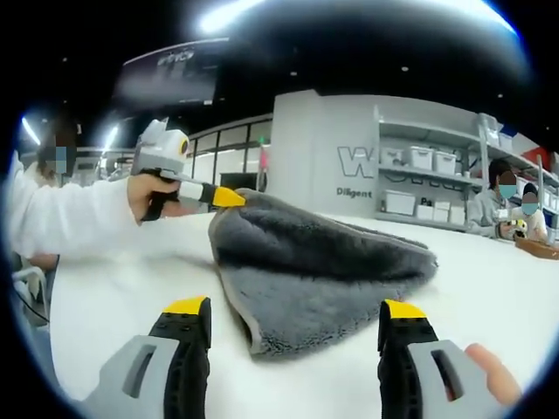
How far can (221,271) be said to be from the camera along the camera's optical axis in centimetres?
24.2

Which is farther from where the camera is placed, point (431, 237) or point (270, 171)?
point (270, 171)

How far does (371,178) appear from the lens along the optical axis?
8.260 feet

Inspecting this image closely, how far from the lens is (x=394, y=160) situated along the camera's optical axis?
6.068 ft

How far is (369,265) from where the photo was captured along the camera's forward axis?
0.772 feet

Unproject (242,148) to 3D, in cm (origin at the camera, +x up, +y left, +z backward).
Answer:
(162.0, 112.2, -402.2)

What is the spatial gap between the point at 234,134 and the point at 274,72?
2186 millimetres

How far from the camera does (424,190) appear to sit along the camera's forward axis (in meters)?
2.168

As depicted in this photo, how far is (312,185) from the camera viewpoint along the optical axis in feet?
9.526

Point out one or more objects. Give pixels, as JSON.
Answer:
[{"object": "grey plush folded towel", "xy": [323, 279]}]

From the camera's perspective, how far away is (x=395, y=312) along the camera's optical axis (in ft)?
0.255

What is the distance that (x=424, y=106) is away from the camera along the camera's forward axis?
1965 mm

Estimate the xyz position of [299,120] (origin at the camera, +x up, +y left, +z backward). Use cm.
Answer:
(161.2, -14.8, -273.8)

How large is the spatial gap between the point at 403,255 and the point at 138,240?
1.761 ft

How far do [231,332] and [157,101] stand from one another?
0.815 m

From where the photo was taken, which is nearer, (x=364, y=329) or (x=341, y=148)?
(x=364, y=329)

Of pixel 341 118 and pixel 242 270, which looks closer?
pixel 242 270

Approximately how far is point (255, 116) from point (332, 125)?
1.959 metres
